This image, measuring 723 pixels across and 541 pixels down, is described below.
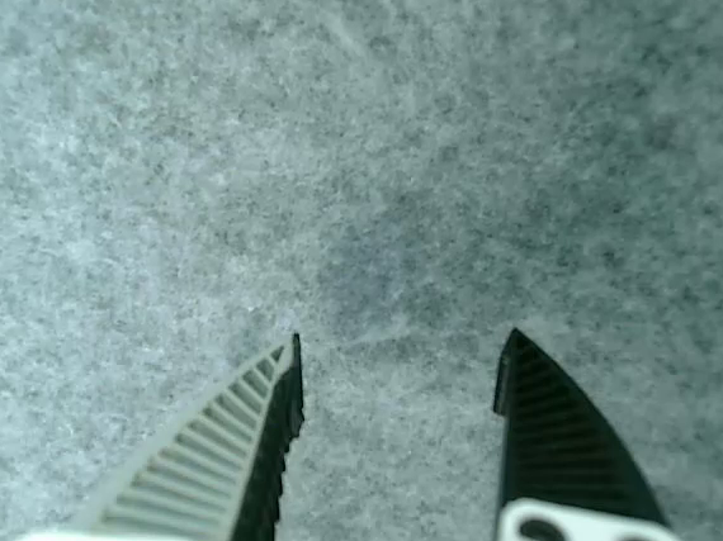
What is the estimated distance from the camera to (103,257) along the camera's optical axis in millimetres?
139

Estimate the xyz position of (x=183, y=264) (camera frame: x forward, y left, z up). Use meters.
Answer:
(0.139, 0.043, 0.002)

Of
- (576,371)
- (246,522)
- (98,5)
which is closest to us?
(246,522)

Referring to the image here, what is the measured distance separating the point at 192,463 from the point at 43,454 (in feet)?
0.30

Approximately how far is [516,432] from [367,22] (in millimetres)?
89

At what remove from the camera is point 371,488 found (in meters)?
0.15

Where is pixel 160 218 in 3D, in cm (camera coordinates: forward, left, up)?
(13.6, 4.8, 1.2)

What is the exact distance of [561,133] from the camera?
0.428ft

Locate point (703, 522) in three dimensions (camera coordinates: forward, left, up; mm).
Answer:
(158, -95, -70)

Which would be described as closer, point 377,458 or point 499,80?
point 499,80

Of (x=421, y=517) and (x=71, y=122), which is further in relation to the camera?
(x=421, y=517)

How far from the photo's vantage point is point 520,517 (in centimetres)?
7.5

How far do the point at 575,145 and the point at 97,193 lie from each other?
111 millimetres

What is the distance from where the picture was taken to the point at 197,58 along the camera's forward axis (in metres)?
0.13

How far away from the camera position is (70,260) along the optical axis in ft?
0.46

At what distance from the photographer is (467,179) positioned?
13.3 cm

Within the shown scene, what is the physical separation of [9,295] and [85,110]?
2.00 inches

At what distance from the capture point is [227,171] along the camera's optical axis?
133mm

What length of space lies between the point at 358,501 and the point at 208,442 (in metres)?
0.08

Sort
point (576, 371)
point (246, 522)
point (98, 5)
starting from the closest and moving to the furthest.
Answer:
point (246, 522) → point (98, 5) → point (576, 371)

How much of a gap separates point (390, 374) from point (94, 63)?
10.0 cm

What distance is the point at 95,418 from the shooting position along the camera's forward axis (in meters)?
0.15
